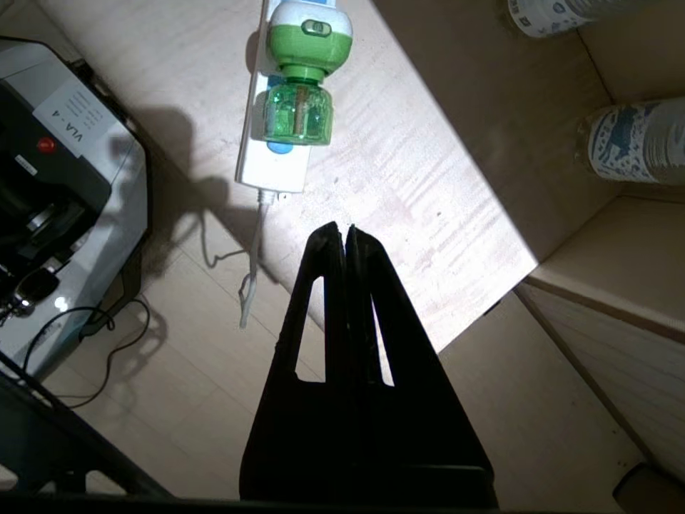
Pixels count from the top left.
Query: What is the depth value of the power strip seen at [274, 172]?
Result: About 15.1 inches
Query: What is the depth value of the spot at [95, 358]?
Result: About 45.3 inches
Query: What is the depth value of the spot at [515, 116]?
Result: About 18.1 inches
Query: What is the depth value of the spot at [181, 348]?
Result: About 47.3 inches
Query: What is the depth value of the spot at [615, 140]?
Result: About 17.2 inches
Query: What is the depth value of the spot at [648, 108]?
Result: About 16.3 inches
